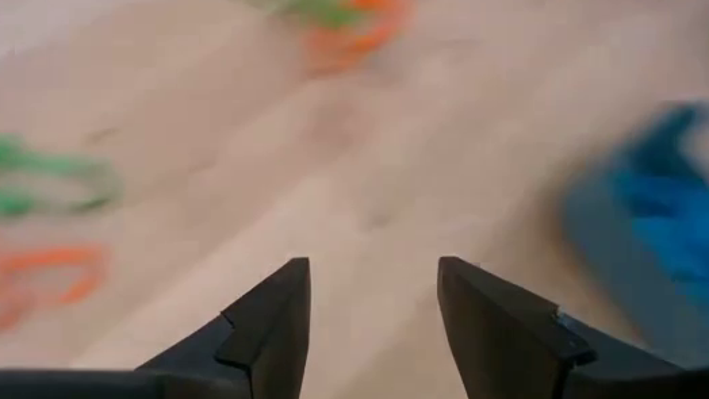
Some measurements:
### Find out if the spot at pixel (x=501, y=387) is farther than 0.2 metres from the camera
Yes or no?
no

### the depth at the spot at pixel (x=342, y=37) (meters)? Roughly is fine. Reply in plain English.
Roughly 0.27 metres.

### What distance separates the blue basket near (x=679, y=217) from the camera (meters)? Roughly is fine. Reply in plain English.
It's about 0.26 metres away.

### What is the depth value of the spot at pixel (x=554, y=107) (meters)? Roughly is fine. Reply in plain English.
I'd estimate 0.31 metres.

### The spot at pixel (x=180, y=83) and the spot at pixel (x=669, y=153): which one is nearer to the camera? Reply in plain English.
The spot at pixel (x=180, y=83) sits closer.

